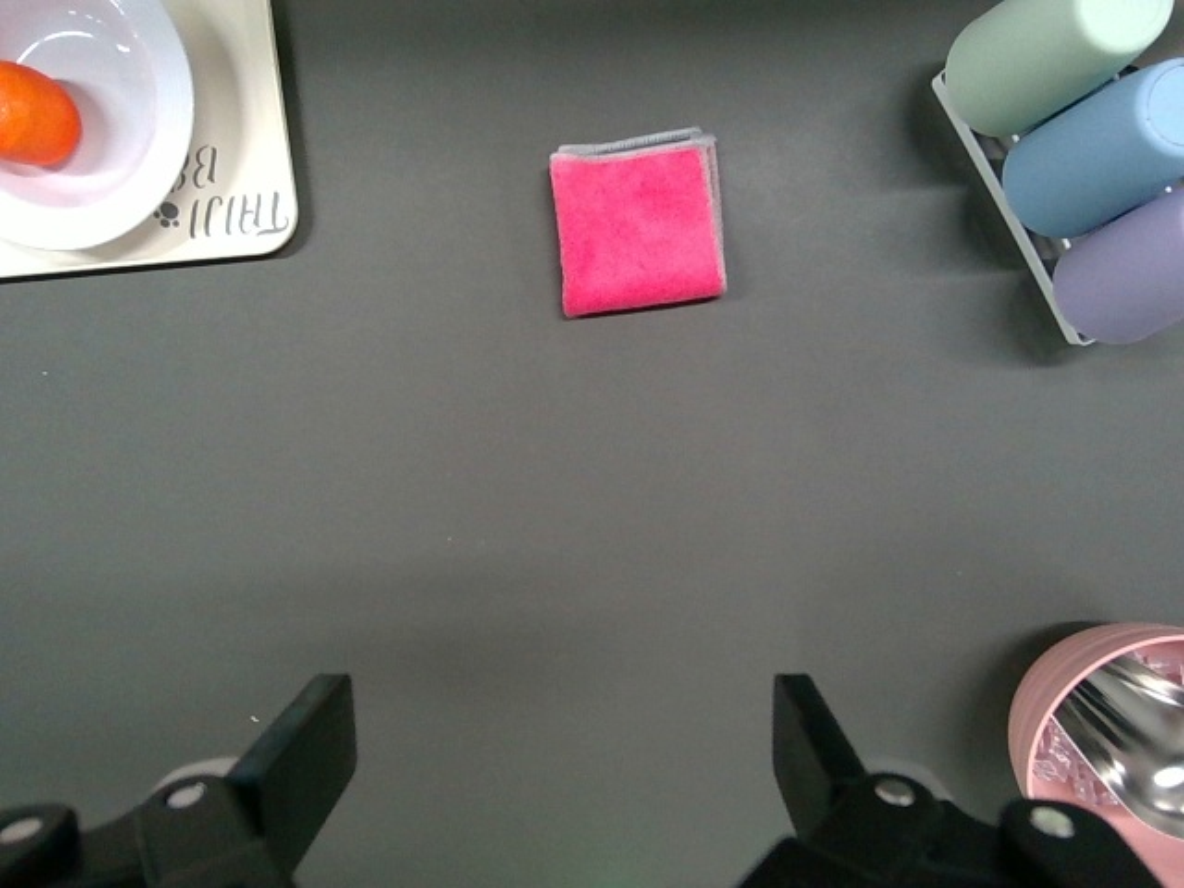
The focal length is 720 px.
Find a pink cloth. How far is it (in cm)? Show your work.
Position in the image: (641, 228)
Edge pixels: (630, 140), (647, 307)
Size in pixels = sqrt((647 - 630)^2 + (307 - 140)^2) = 168 px
Physical size ≈ 12.4 cm
Depth = focal length * physical size / size in pixels = 720 * 12.4 / 168 = 53.1 cm
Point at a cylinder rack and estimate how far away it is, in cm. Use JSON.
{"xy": [1001, 198], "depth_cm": 50.0}
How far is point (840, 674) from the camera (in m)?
0.58
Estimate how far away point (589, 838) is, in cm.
60.6
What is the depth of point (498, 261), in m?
0.55
